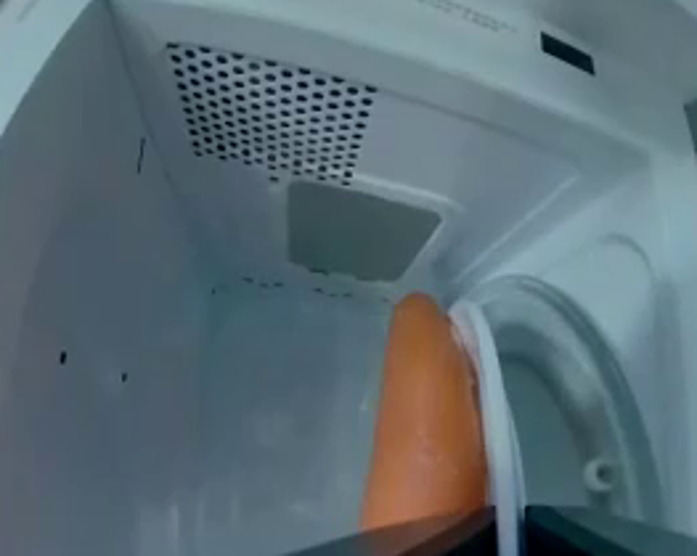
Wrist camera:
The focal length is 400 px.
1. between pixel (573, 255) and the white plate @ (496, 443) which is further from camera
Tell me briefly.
Pixel (573, 255) sits farther back.
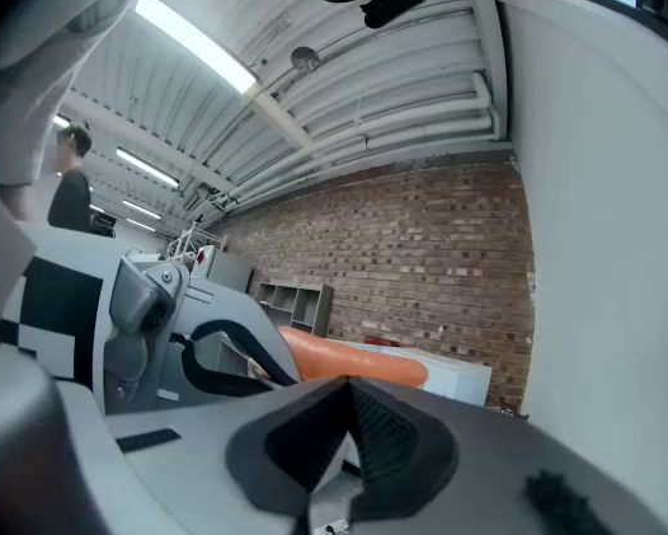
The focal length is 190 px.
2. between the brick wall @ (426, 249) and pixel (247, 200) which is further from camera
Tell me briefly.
Pixel (247, 200) sits farther back.
